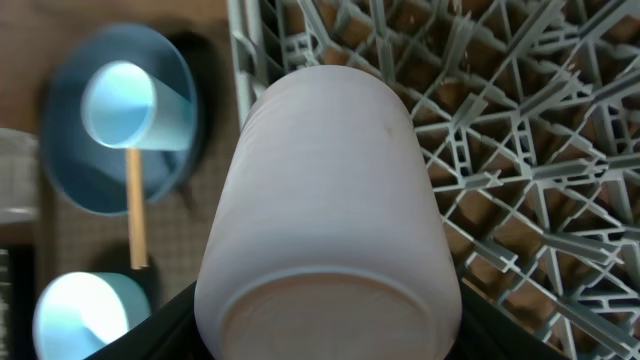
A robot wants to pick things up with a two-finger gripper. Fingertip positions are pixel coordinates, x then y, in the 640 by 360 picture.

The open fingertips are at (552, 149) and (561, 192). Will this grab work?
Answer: Yes

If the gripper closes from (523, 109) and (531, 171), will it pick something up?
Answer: No

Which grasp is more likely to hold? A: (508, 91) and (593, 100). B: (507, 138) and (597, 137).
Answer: A

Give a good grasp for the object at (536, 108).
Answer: [[530, 78], [564, 115]]

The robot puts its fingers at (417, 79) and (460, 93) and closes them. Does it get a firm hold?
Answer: No

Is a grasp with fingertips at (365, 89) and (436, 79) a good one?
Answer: No

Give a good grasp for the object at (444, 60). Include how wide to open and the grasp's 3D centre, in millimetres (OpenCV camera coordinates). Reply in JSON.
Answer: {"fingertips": [[432, 44], [480, 50]], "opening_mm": 36, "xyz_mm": [109, -102, 252]}

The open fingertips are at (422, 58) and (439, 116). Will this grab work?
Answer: No

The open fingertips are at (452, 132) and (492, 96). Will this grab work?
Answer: Yes

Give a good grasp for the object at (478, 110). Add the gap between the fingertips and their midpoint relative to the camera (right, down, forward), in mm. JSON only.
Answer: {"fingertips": [[464, 91], [481, 133]], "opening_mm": 37, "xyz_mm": [127, -54, 264]}

